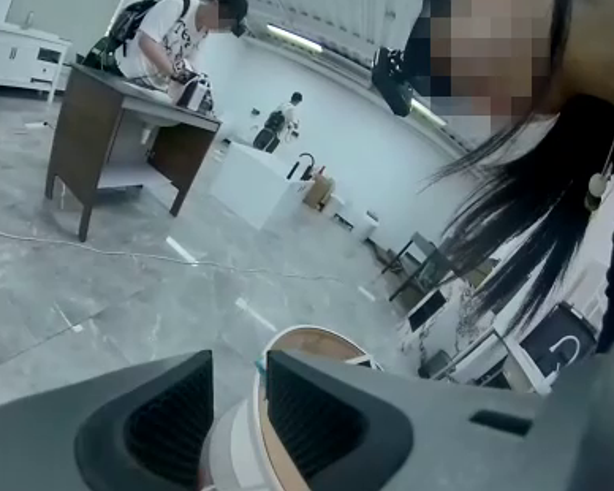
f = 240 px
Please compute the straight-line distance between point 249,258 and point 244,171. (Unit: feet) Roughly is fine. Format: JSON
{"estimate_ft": 3}

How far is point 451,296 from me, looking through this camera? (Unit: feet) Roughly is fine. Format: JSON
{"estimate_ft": 6}

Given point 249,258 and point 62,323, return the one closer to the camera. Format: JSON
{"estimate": "point 62,323"}

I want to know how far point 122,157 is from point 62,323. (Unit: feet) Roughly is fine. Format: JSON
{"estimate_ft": 4}

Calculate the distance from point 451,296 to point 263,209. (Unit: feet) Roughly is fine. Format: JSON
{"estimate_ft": 6}

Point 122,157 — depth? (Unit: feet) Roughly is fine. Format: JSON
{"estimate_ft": 4}

